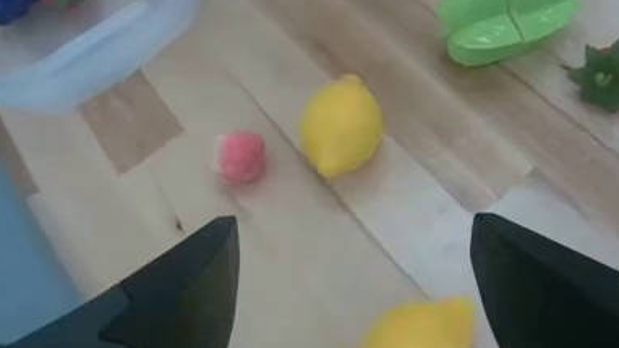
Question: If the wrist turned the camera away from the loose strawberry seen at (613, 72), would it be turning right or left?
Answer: Left.

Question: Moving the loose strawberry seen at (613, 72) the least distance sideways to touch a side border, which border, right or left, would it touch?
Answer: Right.

